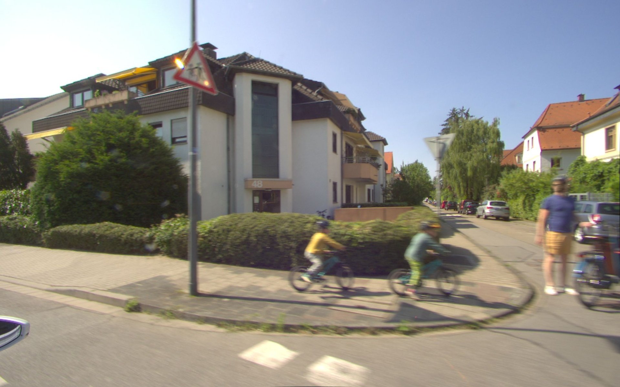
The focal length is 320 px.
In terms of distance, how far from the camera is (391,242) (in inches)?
228

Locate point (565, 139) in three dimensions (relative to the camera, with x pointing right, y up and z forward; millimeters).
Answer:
(28546, 6422, 35514)

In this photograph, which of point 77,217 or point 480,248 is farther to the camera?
point 77,217

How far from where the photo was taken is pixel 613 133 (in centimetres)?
2319

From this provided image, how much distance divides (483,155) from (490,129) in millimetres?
4419

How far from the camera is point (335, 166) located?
18.6 meters

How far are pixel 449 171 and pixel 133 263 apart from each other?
49.7 meters

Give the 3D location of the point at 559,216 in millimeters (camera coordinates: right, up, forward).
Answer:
(4056, -270, 5159)

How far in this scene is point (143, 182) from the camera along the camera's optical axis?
1114 cm

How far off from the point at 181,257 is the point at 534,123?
158ft

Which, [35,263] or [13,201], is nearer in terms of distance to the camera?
[35,263]

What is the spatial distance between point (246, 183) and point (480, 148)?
138ft

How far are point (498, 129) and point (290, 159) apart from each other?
140 ft

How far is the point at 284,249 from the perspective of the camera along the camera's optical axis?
6.41 m

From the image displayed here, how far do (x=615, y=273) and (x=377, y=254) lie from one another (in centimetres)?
368

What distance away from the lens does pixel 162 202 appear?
11.7m

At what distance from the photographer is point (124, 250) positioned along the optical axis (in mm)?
8686

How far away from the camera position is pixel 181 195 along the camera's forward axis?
12527 mm

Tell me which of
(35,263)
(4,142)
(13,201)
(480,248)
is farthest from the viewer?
(4,142)

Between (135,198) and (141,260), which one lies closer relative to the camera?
(141,260)

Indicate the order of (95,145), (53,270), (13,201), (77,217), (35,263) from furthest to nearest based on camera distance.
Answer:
1. (13,201)
2. (95,145)
3. (77,217)
4. (35,263)
5. (53,270)

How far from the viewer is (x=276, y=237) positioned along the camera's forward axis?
6532 mm

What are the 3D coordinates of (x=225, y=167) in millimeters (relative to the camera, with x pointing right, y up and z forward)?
(-4300, 1556, 16062)
